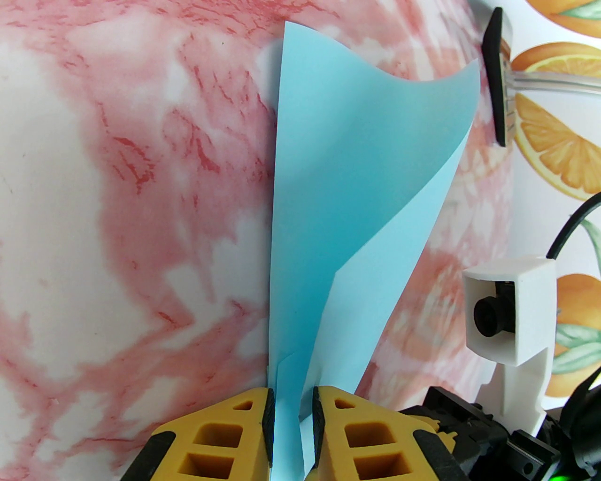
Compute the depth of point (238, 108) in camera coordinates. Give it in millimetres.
It's roughly 75 millimetres from the lens.
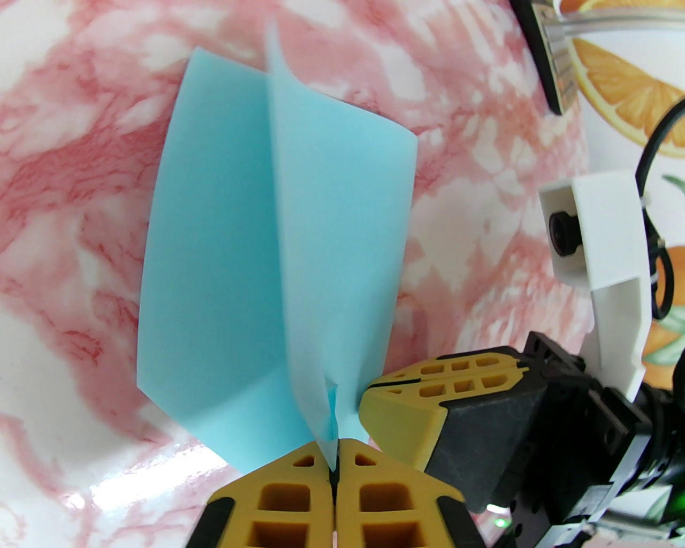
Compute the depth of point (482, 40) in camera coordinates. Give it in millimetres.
It's roughly 192 millimetres from the lens.
